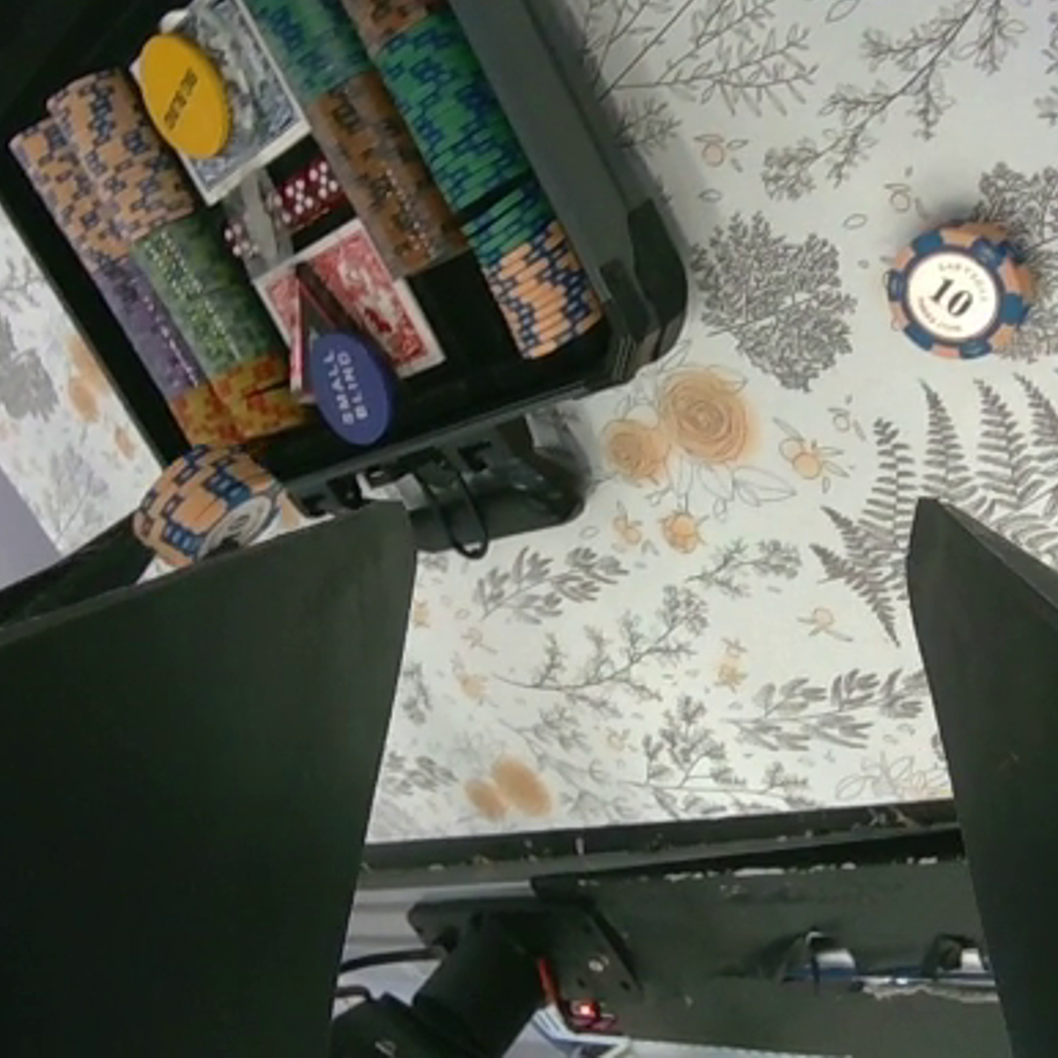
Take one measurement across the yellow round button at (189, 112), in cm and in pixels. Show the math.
Real size ≈ 4.8 cm
Endpoints: (163, 33), (205, 158)
Apparent size = √((205 - 163)² + (158 - 33)²) = 132 px
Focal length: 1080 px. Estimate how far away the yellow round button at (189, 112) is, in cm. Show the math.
Depth = focal length × real size / apparent size = 1080 × 4.8 / 132 = 39.3 cm
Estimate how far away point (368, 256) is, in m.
0.420
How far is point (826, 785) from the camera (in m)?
0.455
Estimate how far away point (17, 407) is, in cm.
71.5
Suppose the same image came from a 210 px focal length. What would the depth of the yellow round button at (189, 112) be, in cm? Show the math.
Depth = focal length × real size / apparent size = 210 × 4.8 / 132 = 7.6 cm
